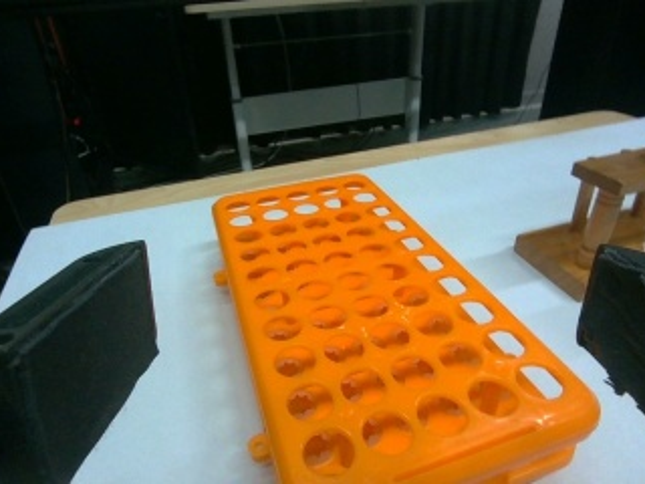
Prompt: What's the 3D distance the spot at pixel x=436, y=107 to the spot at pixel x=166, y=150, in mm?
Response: Approximately 1482 millimetres

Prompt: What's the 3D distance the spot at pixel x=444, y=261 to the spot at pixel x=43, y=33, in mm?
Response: Approximately 1429 millimetres

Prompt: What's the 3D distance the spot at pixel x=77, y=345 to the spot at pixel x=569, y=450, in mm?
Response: Approximately 187 millimetres

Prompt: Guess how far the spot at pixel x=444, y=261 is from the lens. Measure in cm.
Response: Approximately 25.0 centimetres

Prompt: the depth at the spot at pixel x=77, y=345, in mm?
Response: Approximately 65 millimetres

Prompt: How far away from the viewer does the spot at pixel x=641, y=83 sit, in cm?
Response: Approximately 118.3 centimetres

